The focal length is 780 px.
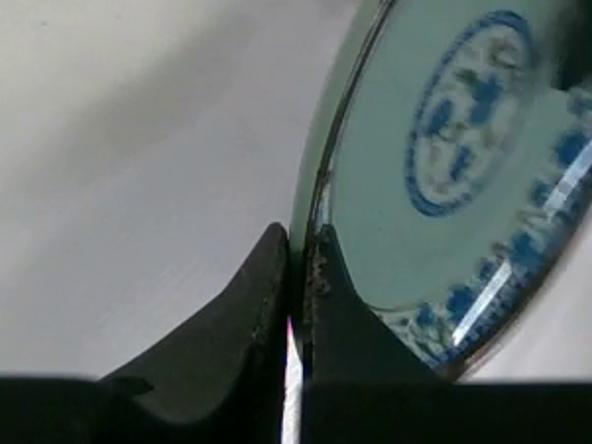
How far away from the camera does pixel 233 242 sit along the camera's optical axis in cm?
38.4

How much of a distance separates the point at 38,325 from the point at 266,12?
0.20 metres

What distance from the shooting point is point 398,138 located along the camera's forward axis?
168mm

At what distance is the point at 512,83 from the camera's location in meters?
0.19

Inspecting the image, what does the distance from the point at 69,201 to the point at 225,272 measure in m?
0.08

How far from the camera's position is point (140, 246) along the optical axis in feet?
1.17

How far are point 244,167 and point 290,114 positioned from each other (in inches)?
1.74

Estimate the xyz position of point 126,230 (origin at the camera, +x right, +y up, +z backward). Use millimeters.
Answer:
(-76, -3, -353)

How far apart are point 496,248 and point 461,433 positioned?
19.2cm

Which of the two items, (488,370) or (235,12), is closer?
(235,12)

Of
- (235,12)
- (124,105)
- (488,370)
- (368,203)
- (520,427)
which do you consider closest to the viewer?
(520,427)

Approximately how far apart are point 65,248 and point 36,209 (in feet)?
0.07

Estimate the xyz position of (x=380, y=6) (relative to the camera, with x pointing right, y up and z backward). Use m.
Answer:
(0.015, 0.039, -0.135)

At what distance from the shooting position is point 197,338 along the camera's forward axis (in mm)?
92

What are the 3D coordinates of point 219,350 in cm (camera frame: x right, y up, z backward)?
(-0.8, -1.4, -8.8)

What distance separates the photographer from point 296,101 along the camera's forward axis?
0.42 metres

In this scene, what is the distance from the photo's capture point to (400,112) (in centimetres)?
16.5

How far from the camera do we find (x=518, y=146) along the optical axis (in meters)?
0.21

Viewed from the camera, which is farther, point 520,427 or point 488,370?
point 488,370

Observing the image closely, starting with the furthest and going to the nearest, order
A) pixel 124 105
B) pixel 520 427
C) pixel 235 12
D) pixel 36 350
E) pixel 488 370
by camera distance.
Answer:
pixel 488 370 > pixel 235 12 > pixel 124 105 > pixel 36 350 > pixel 520 427

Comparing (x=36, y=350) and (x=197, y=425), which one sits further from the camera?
(x=36, y=350)

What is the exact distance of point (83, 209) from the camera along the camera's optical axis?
1.125 feet

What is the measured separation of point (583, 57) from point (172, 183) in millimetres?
224
